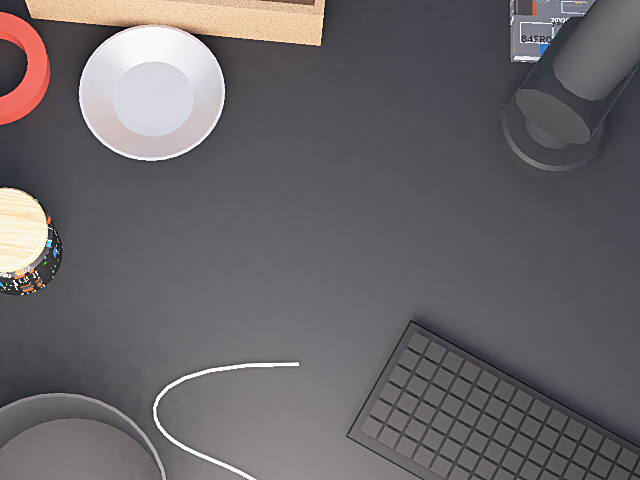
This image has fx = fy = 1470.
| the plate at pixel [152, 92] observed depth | 1.50 m |
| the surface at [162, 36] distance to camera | 1.50 m |
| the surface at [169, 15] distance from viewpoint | 1.49 m |
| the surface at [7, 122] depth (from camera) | 1.49 m |
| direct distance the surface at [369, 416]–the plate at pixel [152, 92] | 0.40 m |
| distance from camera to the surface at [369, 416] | 1.41 m |
